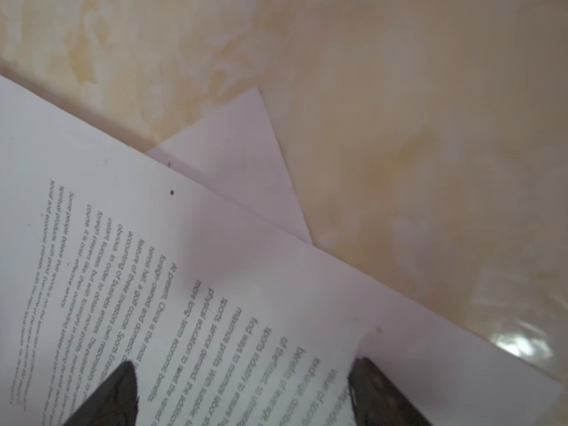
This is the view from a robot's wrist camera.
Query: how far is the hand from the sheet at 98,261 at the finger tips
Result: 7.9 centimetres
